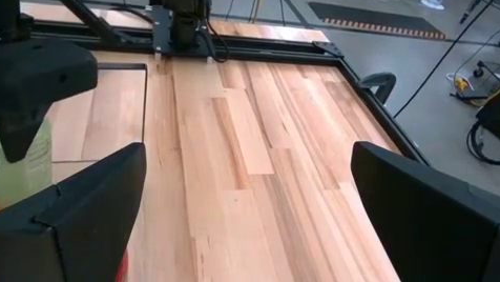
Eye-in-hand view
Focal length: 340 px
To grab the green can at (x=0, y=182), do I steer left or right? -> Left.
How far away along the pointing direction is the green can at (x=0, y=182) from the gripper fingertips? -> 4.8 in.
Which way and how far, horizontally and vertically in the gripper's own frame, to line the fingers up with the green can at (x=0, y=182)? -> 7.1 in left, then 3.8 in down.
